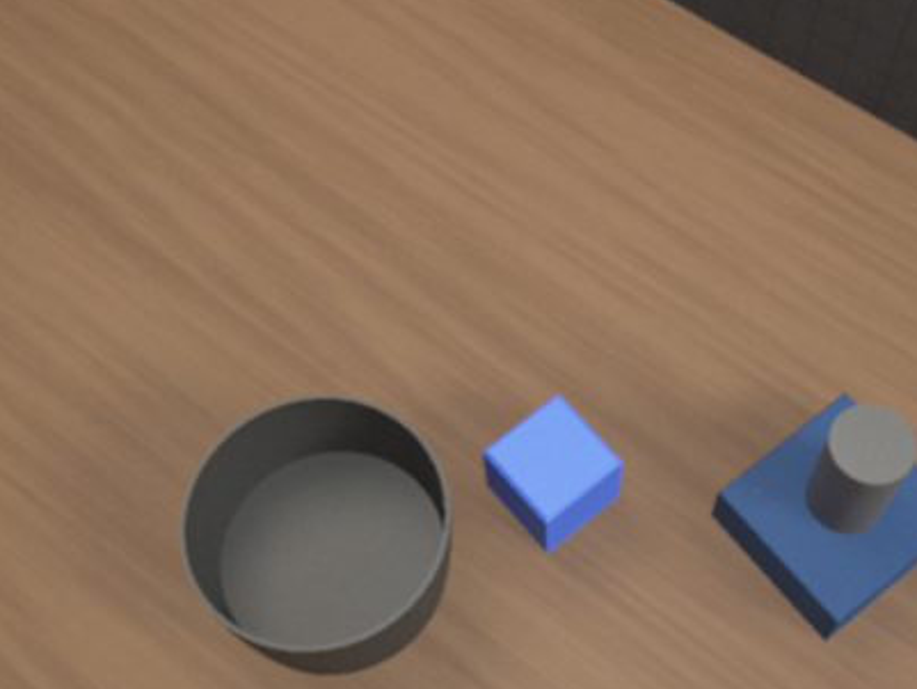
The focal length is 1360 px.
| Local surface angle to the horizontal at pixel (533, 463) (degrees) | 0 |
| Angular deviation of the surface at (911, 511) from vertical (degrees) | 90 |
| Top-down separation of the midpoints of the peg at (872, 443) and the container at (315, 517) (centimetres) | 18 |
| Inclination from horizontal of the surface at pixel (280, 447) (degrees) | 85 |
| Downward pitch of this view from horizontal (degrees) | 63 |
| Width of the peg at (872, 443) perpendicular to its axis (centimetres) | 3 |
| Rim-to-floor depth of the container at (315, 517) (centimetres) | 4 |
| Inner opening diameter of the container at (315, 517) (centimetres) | 8 |
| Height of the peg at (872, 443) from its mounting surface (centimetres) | 5 |
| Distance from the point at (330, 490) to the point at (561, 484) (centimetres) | 9 |
